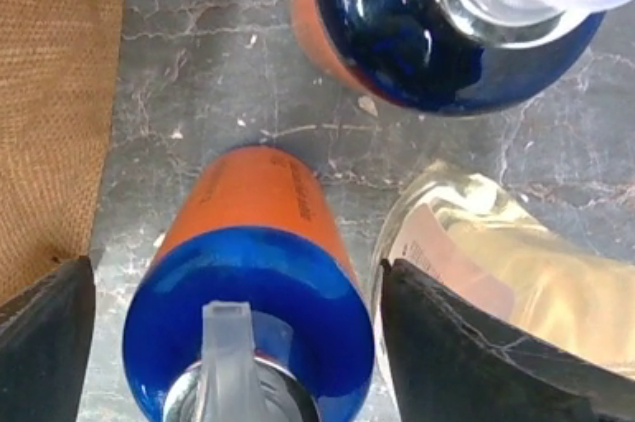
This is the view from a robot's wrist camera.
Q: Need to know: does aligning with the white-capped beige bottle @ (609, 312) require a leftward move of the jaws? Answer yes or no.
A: no
